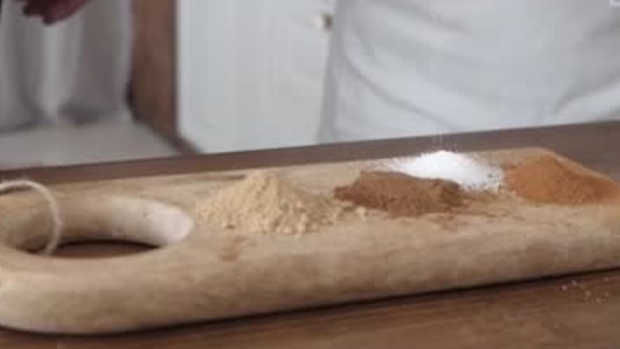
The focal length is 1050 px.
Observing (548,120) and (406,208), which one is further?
(548,120)

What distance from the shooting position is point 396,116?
111cm

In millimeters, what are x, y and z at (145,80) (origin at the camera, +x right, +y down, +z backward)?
(-497, -285, -3191)

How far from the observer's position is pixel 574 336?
0.53 meters

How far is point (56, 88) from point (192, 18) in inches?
22.2

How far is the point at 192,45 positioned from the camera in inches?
112

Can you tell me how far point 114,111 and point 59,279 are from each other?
2810 millimetres

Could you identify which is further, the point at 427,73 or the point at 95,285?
the point at 427,73

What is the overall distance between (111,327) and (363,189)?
0.63ft

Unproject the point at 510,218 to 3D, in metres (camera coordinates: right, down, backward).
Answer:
(0.12, 0.03, -0.61)

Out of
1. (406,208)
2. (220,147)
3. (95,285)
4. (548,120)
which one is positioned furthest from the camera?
(220,147)

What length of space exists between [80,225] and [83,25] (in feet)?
8.68

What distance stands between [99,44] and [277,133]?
101cm

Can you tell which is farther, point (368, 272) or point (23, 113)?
point (23, 113)

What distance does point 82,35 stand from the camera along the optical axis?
317 cm

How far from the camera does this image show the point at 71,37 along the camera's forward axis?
123 inches

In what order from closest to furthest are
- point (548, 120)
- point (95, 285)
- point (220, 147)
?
point (95, 285) → point (548, 120) → point (220, 147)

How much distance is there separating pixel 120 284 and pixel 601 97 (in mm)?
707

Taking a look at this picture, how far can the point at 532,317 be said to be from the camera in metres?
0.55

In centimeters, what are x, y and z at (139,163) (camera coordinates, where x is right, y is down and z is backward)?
(-12, -1, -76)

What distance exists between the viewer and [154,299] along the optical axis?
0.52m

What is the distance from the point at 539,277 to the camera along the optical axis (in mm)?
598

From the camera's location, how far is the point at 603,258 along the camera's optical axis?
61cm
